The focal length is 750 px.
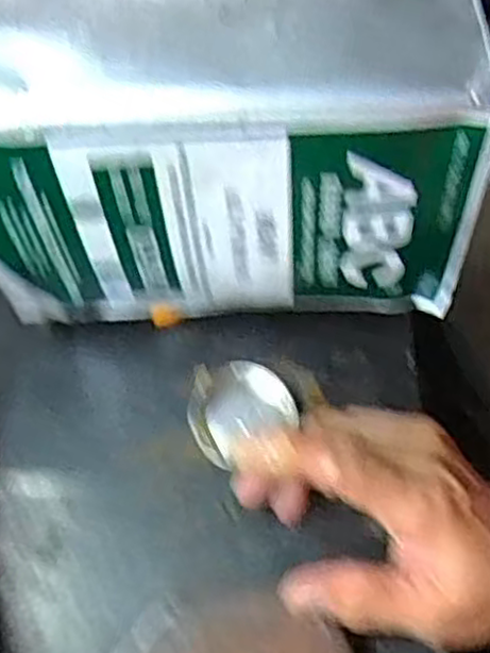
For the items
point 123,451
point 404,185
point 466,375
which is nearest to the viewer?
point 404,185

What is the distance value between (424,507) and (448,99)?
0.16 meters

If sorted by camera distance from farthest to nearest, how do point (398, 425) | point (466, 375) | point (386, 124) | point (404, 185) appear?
point (466, 375) > point (398, 425) > point (404, 185) > point (386, 124)

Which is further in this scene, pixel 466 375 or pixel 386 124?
pixel 466 375

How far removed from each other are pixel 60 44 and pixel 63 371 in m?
0.18

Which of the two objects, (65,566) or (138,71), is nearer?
(138,71)

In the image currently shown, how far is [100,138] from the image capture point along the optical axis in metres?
0.29

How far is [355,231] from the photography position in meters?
0.34

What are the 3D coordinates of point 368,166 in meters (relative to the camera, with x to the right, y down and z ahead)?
(0.051, -0.066, 0.302)

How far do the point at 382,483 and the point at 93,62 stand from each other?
0.20 metres

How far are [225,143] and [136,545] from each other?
19.2 centimetres

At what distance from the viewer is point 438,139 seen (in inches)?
11.30

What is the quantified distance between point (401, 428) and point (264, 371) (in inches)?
3.17

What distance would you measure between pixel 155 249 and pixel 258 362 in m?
0.09

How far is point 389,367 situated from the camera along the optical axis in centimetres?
40.0

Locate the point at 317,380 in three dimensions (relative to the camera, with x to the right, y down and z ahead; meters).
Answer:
(0.039, 0.027, 0.398)

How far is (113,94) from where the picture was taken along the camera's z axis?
0.29 meters

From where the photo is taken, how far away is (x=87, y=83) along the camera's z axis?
0.29 meters

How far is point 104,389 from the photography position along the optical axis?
411 millimetres

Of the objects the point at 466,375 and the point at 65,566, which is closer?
the point at 65,566

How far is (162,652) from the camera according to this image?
322 mm

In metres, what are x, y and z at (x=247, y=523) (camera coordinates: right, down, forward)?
(0.002, 0.090, 0.365)

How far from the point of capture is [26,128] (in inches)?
11.34
